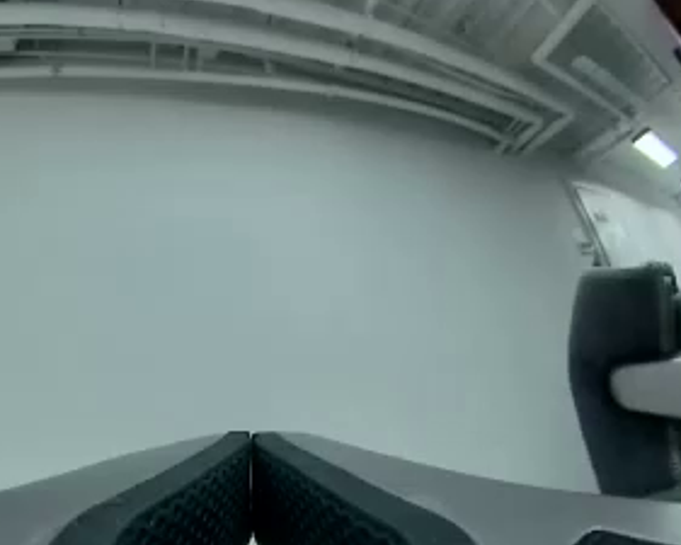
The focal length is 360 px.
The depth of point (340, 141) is 1.76 m.
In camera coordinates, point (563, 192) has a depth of 2.82 m.
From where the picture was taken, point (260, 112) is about 1.59 m away.
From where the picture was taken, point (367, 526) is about 0.07 m away.
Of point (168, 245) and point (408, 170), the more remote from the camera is point (408, 170).
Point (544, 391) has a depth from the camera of 1.75 m.
